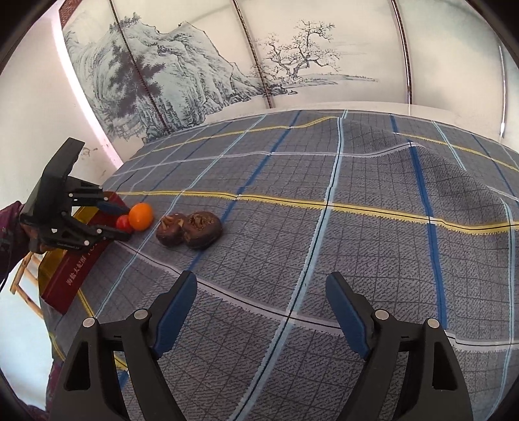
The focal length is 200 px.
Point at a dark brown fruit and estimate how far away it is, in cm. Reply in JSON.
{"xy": [202, 227], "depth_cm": 18.3}
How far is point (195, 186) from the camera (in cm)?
29.2
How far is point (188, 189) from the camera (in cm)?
28.6
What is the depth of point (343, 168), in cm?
22.2
